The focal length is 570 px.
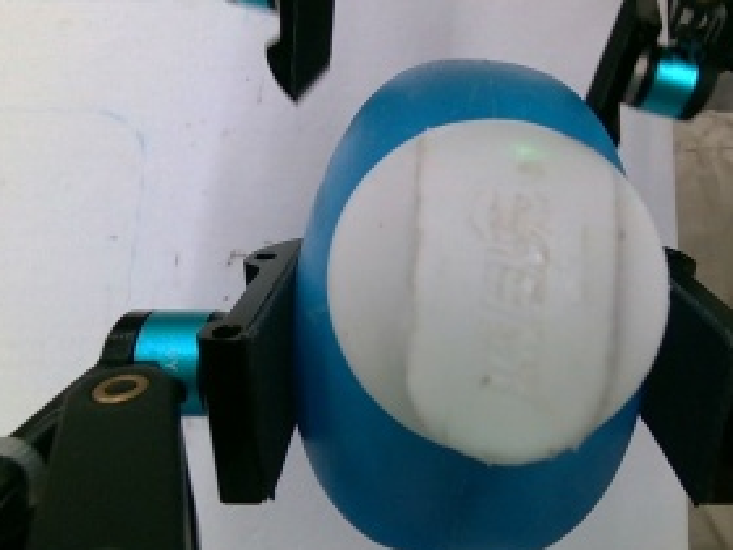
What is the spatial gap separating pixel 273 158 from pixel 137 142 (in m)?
0.08

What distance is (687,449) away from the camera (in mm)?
82

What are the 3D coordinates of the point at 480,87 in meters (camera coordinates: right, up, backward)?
(0.017, 0.028, -0.085)

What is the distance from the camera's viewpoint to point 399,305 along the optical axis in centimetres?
6.5

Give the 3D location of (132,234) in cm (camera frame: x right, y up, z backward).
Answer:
(-13.0, 2.3, -32.9)

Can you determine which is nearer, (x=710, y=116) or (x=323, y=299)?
(x=323, y=299)

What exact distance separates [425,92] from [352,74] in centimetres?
26.1

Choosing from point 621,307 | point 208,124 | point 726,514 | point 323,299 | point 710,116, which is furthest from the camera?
point 710,116

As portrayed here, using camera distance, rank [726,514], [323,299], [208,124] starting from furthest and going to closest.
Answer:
[726,514]
[208,124]
[323,299]

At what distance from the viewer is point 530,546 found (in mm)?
87

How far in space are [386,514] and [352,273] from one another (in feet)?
0.13

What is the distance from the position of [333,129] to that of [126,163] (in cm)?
12.0

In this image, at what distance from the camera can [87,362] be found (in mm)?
319

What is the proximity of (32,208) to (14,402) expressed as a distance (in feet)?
0.35

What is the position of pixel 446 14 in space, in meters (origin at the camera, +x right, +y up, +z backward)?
(0.048, 0.154, -0.331)

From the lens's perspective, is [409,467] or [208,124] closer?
[409,467]

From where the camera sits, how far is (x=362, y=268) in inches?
2.69

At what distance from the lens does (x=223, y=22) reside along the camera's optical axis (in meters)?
0.34

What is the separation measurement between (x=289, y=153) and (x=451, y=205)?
274 mm

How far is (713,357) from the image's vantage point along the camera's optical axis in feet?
0.24

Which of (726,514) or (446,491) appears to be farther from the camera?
(726,514)

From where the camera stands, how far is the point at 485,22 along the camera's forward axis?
32.8 centimetres

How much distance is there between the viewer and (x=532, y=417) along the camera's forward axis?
6.2 cm
